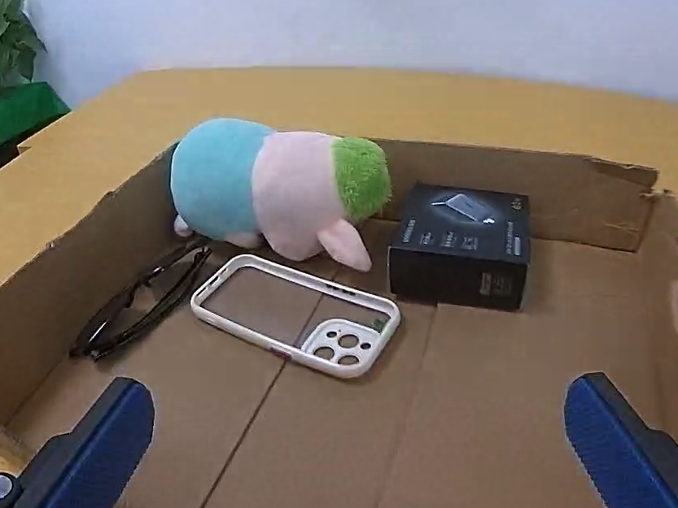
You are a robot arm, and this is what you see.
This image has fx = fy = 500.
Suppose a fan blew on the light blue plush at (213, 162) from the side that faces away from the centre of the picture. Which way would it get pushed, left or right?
right

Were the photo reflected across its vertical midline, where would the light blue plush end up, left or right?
right

